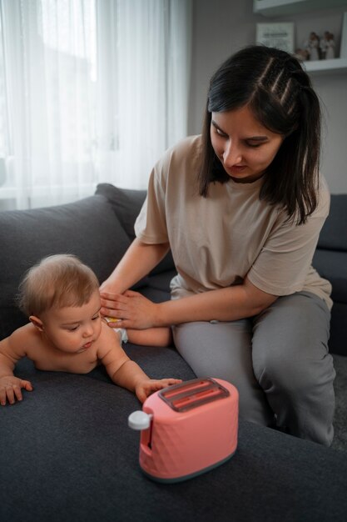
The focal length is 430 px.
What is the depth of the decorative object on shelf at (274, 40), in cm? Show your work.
Edge pixels: (255, 37), (294, 37)
Actual span ≈ 26.2 cm
Span in the image = 294 - 255 = 39 px
Depth = focal length * actual span / span in the image = 430 * 26.2 / 39 = 288.9 cm
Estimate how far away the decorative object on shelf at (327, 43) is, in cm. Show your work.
Edge pixels: (326, 31), (328, 59)
Actual span ≈ 17.8 cm
Span in the image = sqrt((328 - 326)^2 + (59 - 31)^2) = 28 px
Depth = focal length * actual span / span in the image = 430 * 17.8 / 28 = 273.4 cm
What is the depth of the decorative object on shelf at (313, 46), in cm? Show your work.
Edge pixels: (312, 31), (314, 60)
Actual span ≈ 18.4 cm
Span in the image = sqrt((314 - 312)^2 + (60 - 31)^2) = 29 px
Depth = focal length * actual span / span in the image = 430 * 18.4 / 29 = 272.8 cm
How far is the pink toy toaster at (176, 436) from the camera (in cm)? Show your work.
Edge pixels: (127, 424), (238, 424)
Actual span ≈ 19.3 cm
Span in the image = 238 - 127 = 111 px
Depth = focal length * actual span / span in the image = 430 * 19.3 / 111 = 74.8 cm
